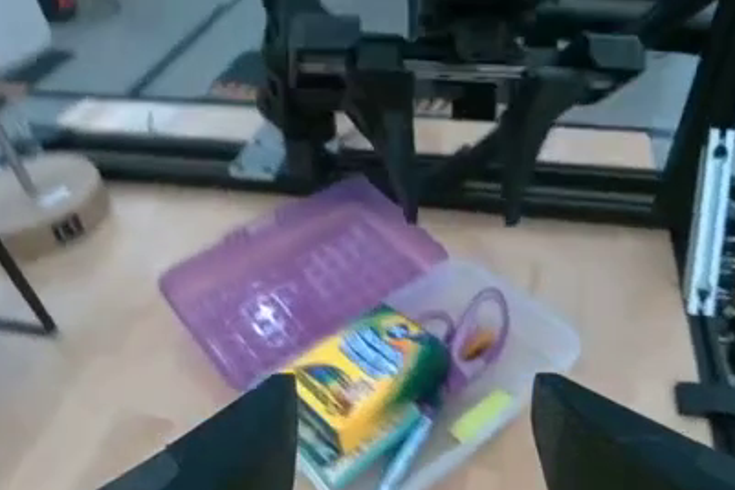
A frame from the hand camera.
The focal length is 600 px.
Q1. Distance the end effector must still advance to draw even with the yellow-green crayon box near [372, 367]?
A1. Around 26.7 cm forward.

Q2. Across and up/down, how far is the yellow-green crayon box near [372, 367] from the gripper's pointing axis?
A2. You'd move 0.5 cm left and 12.6 cm down.

